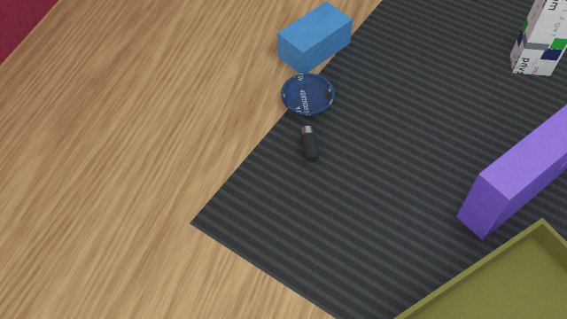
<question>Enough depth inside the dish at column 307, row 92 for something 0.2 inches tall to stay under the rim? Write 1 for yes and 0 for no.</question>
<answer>1</answer>
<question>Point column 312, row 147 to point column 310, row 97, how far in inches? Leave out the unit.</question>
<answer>3.5</answer>
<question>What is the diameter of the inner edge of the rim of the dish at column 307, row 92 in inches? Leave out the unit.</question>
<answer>2.4</answer>
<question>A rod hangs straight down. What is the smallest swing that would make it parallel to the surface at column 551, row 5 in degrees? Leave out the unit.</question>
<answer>0</answer>
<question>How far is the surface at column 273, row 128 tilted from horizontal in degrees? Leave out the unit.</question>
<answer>1</answer>
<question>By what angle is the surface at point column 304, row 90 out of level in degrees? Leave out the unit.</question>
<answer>0</answer>
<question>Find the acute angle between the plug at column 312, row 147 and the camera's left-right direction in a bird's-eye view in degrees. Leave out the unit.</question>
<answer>83</answer>
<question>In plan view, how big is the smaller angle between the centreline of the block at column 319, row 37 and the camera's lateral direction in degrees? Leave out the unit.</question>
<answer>42</answer>
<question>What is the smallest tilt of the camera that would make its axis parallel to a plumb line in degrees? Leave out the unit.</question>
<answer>34</answer>
